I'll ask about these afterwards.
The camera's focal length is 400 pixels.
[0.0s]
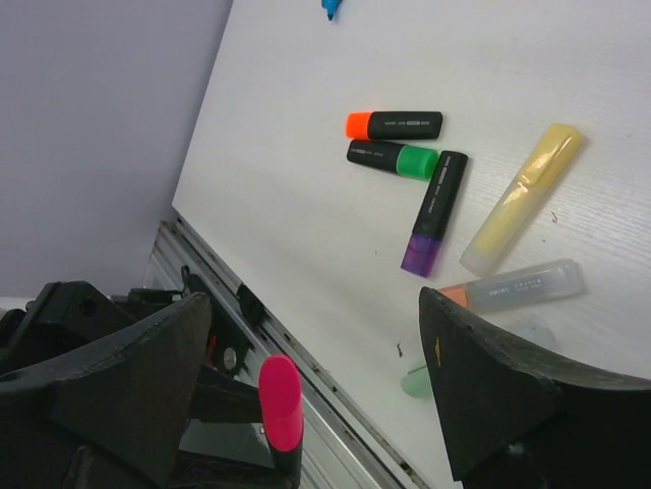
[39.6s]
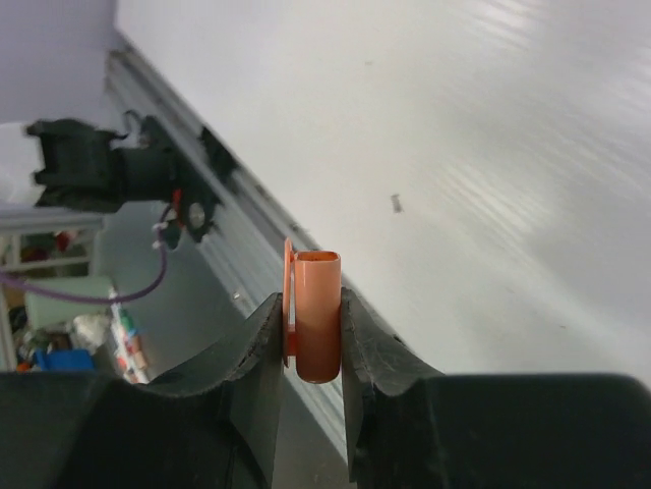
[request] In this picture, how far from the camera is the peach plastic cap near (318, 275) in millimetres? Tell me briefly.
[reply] Close to 119 mm.
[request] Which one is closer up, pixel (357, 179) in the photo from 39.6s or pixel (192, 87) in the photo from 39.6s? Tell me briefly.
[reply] Closer: pixel (357, 179) in the photo from 39.6s
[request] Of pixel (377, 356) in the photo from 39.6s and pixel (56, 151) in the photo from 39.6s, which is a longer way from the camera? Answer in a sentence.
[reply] The more distant is pixel (56, 151) in the photo from 39.6s.
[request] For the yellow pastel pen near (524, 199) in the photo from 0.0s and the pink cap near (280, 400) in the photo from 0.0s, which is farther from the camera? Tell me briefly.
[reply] Farther: the yellow pastel pen
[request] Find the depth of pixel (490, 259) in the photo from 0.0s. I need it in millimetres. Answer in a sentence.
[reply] It's roughly 292 mm from the lens.
